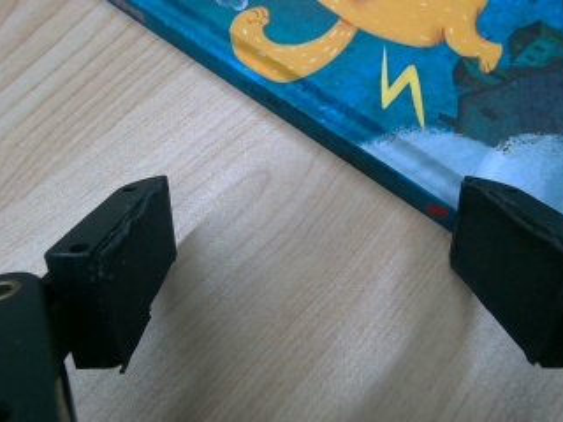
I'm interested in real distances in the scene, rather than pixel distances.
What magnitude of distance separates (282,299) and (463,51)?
9.1 centimetres

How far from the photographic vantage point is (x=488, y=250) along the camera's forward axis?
0.261 feet

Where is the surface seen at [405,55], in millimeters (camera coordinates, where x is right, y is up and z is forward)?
(37, 47, 113)

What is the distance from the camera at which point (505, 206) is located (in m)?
0.076

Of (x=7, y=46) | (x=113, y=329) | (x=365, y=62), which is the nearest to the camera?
(x=113, y=329)

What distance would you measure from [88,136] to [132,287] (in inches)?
2.65

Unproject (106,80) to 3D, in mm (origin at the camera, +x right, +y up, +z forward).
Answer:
(-58, 44, 128)

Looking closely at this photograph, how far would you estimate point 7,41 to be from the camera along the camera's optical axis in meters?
0.136

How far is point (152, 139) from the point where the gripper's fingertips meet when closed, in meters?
0.057

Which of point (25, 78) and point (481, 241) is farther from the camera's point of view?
point (25, 78)

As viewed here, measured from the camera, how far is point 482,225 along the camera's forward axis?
8.1 centimetres

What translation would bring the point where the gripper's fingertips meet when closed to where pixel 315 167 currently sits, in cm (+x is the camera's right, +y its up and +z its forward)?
(-0.1, 1.5, 0.2)

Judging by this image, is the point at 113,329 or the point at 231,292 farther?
the point at 231,292

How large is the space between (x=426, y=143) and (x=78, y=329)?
0.296ft

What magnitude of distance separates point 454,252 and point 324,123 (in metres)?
0.050

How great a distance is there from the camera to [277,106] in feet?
0.393

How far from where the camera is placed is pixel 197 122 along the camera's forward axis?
0.120 meters

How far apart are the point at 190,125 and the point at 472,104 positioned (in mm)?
83

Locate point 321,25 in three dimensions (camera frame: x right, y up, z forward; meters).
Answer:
(0.013, 0.059, 0.120)

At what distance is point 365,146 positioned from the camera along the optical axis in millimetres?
105

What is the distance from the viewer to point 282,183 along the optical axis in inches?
4.36

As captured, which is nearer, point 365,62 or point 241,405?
point 241,405

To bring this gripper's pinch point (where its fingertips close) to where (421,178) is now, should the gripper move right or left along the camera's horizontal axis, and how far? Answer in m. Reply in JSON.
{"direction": "right", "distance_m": 0.024}

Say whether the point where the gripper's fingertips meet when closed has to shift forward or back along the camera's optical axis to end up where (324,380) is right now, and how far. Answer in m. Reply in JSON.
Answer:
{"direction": "back", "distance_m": 0.022}

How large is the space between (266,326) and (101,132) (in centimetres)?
7.8

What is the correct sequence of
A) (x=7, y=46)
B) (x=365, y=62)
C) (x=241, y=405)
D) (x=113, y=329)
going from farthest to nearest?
(x=7, y=46) → (x=365, y=62) → (x=241, y=405) → (x=113, y=329)

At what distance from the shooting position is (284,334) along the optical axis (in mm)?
93
